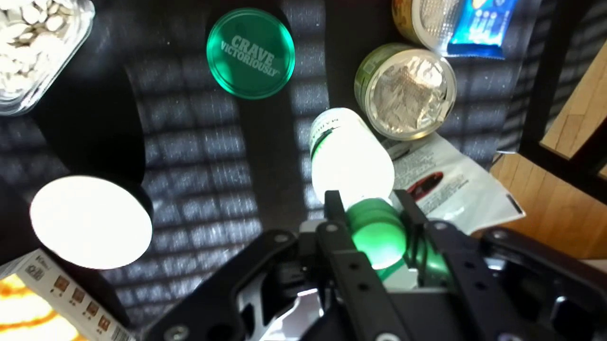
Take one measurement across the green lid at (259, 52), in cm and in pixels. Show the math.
Real size ≈ 8.8 cm
Edges: (206, 52), (294, 52)
Size in pixels = 294 − 206 = 88 px
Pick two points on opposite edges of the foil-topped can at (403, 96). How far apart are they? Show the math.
Real size ≈ 8.6 cm
Edges: (394, 140), (414, 48)
Size in pixels = √((414 − 394)² + (140 − 48)²) = 94 px
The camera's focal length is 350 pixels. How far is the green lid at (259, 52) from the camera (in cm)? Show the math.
Depth = focal length × real size ÷ size in pixels = 350 × 8.8 ÷ 88 = 35.0 cm
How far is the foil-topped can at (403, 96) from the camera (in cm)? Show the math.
Depth = focal length × real size ÷ size in pixels = 350 × 8.6 ÷ 94 = 32.0 cm
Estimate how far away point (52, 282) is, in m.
0.439
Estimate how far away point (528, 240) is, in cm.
11.7
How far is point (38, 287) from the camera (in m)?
0.420
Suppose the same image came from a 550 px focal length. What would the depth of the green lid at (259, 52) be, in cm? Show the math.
Depth = focal length × real size ÷ size in pixels = 550 × 8.8 ÷ 88 = 55.0 cm
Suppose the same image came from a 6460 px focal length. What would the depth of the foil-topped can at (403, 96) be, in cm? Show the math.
Depth = focal length × real size ÷ size in pixels = 6460 × 8.6 ÷ 94 = 591.0 cm
